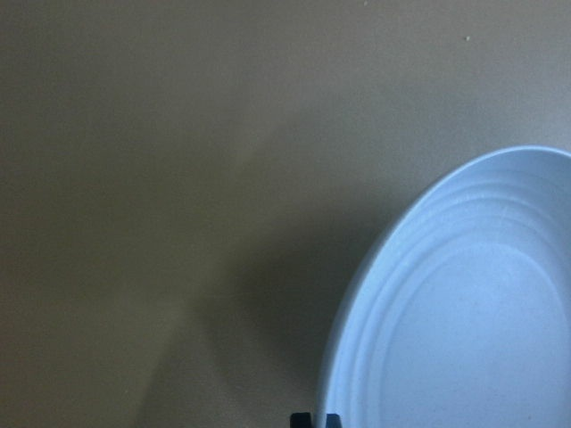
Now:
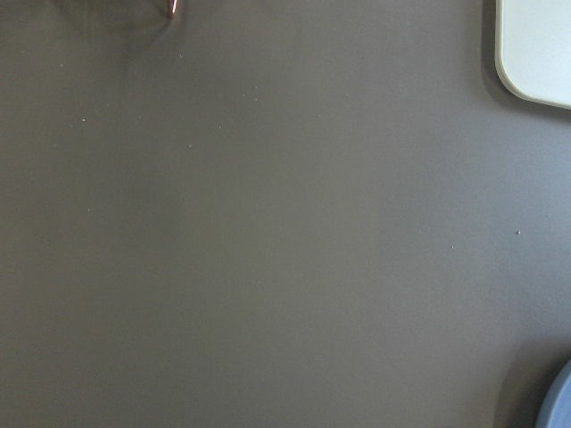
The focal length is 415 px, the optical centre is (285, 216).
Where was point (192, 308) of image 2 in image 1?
out of view
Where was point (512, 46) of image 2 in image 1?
out of view
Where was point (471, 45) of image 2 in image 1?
out of view
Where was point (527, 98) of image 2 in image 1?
out of view
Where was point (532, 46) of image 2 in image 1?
out of view
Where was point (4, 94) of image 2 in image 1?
out of view
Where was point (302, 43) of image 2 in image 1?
out of view
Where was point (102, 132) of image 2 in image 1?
out of view
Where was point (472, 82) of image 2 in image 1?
out of view
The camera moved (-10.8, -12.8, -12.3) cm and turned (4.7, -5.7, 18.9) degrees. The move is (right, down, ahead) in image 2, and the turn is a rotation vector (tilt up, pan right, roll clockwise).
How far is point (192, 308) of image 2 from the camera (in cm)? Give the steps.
Match in image 1: out of view, so can't triangulate
Depth ≈ 28.7 cm
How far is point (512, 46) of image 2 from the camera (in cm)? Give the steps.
Match in image 1: out of view, so can't triangulate
Depth ≈ 37.0 cm
